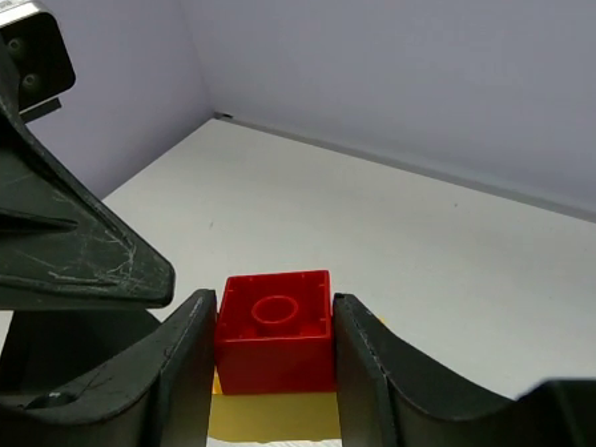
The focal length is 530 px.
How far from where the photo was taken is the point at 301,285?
6.09 inches

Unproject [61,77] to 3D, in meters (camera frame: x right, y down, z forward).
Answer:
(-0.112, -0.069, 0.243)

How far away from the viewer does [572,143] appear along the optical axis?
52.8cm

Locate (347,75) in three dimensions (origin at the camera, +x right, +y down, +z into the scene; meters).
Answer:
(0.062, -0.185, 0.662)

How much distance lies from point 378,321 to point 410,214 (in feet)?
1.58

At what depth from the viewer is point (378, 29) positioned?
1.944ft

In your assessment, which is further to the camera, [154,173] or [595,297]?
[154,173]

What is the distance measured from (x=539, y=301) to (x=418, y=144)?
0.26m

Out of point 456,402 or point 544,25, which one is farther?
point 544,25

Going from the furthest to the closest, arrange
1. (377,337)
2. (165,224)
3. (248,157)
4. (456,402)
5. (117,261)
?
(248,157) > (165,224) > (117,261) > (377,337) > (456,402)

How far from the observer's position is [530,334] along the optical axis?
446mm

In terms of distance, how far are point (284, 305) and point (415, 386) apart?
0.07 meters

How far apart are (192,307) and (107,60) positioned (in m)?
0.70

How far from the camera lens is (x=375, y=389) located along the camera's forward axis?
0.262 ft

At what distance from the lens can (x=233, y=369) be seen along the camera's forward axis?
13.8 cm

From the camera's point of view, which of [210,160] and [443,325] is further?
[210,160]

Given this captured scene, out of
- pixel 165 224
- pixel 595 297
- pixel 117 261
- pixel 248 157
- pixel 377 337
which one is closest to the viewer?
pixel 377 337

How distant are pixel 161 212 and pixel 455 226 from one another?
364 mm

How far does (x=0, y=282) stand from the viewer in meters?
0.13

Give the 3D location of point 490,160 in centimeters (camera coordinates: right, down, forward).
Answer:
(21.7, -7.1, 60.4)

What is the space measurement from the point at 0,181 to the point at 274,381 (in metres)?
0.10

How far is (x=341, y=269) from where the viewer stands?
0.54 m

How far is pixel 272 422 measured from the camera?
149 millimetres
